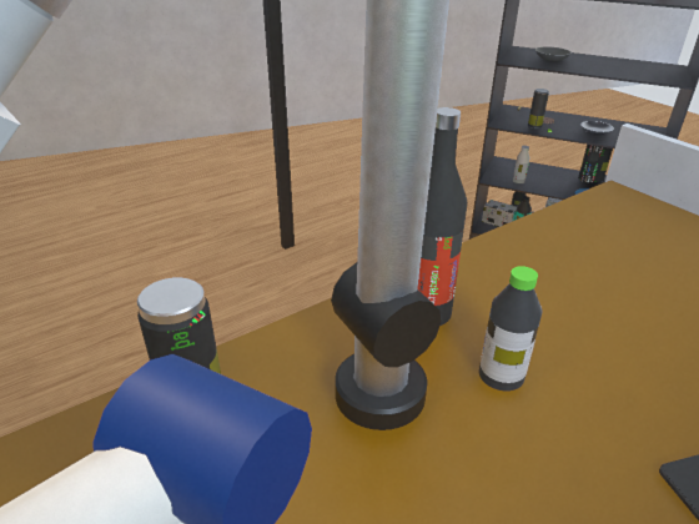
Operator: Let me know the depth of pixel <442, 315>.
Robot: 80 cm
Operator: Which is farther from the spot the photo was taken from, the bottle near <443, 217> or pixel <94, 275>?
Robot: Pixel <94, 275>
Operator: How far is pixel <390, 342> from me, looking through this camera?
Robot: 57 cm
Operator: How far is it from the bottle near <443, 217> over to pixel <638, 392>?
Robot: 33 cm
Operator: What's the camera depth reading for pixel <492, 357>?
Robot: 68 cm
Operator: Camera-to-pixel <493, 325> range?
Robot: 66 cm
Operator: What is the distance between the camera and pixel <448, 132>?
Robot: 67 cm
